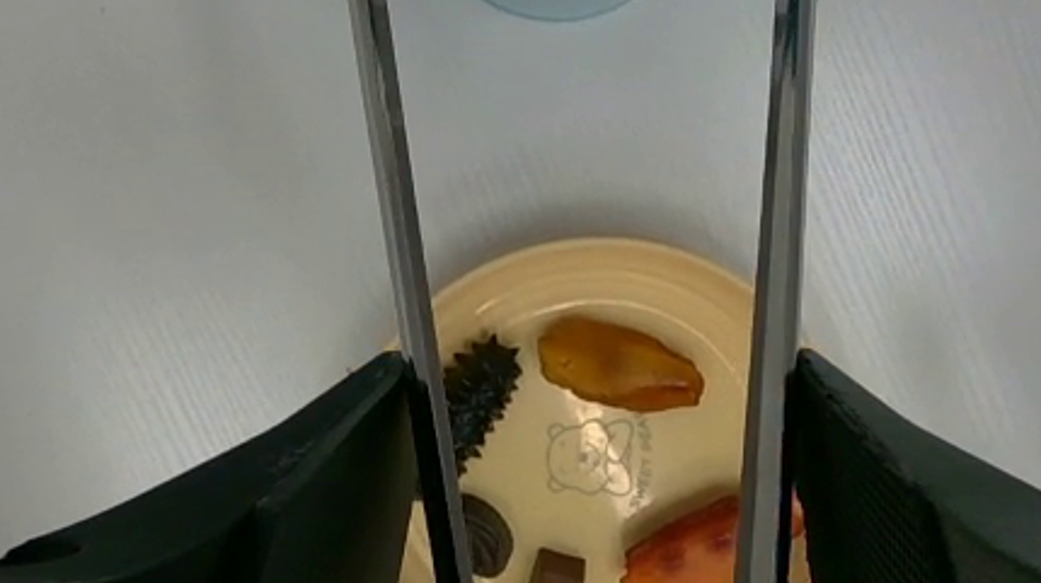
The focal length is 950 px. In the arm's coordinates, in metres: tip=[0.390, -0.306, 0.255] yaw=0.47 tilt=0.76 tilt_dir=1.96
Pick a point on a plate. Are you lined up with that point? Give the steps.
Plate: pixel (628, 276)
Going straight down, the gripper lands at: (561, 239)
Gap right in the picture ~ 0.026 m
Gap up in the picture ~ -0.017 m
Picture right, in the arm's axes = (cos(yaw), sin(yaw)) = (cos(0.47), sin(0.47)) = (0.892, 0.453)
Picture up, in the arm's axes = (-sin(yaw), cos(yaw)) = (-0.453, 0.892)
Move = gap right * picture right + gap up * picture up = 0.026 * (0.892, 0.453) + (-0.017) * (-0.453, 0.892) = (0.031, -0.003) m
Goal = tip + move = (0.390, -0.306) + (0.031, -0.003) = (0.421, -0.309) m
Distance to move = sqrt(0.031**2 + (-0.003)**2) = 0.031 m
Lined up (within 0.02 m)? 0.031 >= 0.02, so no
